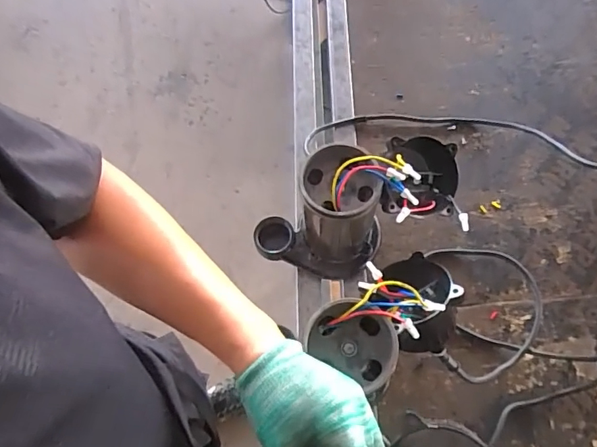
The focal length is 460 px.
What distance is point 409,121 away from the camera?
736mm

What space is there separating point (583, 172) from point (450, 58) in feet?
0.951

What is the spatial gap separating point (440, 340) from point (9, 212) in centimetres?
40.9

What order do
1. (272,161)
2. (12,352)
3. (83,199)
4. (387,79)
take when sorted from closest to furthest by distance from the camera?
(12,352), (83,199), (387,79), (272,161)

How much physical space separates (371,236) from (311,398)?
31.8cm

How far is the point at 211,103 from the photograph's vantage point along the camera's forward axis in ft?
5.647

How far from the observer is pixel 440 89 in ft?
2.482

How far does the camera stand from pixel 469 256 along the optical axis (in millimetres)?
650

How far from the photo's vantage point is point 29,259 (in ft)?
0.952

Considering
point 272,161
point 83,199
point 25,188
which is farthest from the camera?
point 272,161

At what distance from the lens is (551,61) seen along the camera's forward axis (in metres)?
0.766

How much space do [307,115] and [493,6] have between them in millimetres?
406

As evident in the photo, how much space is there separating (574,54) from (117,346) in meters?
0.839

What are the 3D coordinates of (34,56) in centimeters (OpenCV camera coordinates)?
(-103.5, -65.8, 186.3)

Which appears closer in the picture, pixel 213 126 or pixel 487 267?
pixel 487 267

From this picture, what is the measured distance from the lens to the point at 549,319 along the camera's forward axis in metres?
0.612

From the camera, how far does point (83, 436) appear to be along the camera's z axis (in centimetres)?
28.7

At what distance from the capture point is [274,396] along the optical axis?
349mm

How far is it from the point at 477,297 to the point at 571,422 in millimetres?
187

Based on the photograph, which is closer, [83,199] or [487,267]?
[83,199]

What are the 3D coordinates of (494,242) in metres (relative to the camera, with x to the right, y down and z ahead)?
(0.287, 0.028, 0.656)

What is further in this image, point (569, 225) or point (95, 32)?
point (95, 32)

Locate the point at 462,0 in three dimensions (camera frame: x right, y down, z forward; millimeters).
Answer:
(301, -409, 821)
